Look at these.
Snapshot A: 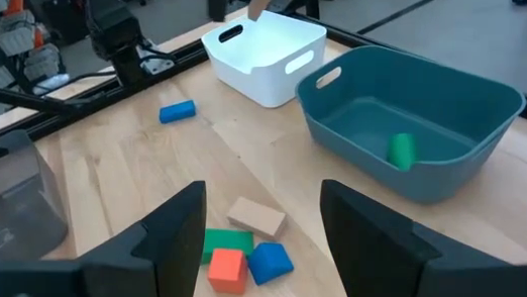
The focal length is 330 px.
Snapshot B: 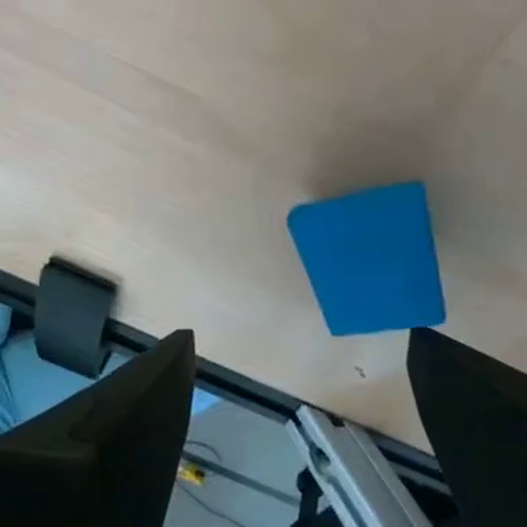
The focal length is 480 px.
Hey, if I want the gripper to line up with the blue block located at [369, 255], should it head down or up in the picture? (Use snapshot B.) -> Up
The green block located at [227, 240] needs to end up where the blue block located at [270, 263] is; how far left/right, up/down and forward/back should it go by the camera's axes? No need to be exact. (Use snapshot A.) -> 4 centimeters right / 1 centimeter down / 4 centimeters back
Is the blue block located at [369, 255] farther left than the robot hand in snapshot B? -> No
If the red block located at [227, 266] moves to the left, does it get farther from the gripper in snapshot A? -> Yes
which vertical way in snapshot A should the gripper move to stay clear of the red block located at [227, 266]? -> Up
